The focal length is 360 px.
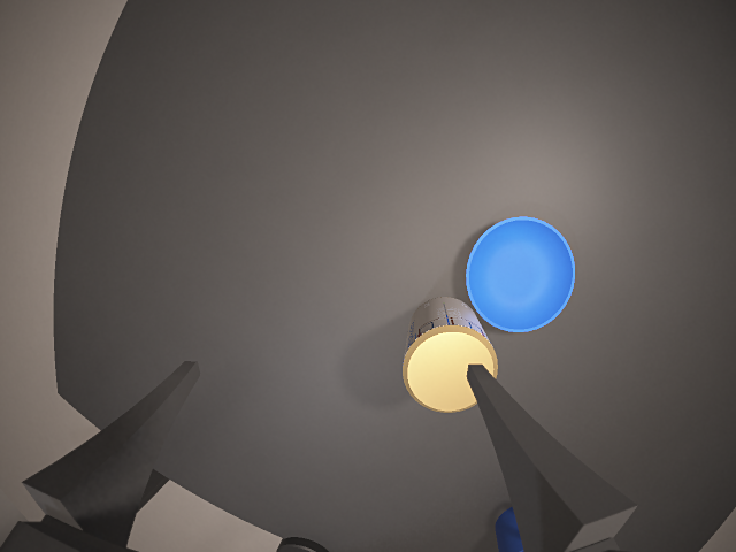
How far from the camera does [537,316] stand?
331 millimetres

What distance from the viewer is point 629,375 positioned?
13.26 inches

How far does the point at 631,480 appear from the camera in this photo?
353 mm

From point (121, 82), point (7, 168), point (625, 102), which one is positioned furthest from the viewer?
point (7, 168)

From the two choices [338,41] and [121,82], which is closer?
[338,41]

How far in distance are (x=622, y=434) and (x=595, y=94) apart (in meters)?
0.413

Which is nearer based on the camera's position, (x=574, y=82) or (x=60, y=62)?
(x=574, y=82)

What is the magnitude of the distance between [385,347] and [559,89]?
340 mm

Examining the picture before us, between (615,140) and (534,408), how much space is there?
12.42 inches

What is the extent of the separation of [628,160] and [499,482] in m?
0.415

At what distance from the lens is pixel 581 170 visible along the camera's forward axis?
12.45 inches

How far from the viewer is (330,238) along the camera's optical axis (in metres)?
0.368

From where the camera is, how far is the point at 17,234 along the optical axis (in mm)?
1341

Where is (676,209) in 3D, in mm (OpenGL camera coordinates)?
(359, 77, -300)

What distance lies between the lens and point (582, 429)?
0.355 metres

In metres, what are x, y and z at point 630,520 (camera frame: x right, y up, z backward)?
(0.418, -0.389, -0.361)

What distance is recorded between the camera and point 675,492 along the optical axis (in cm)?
34.3

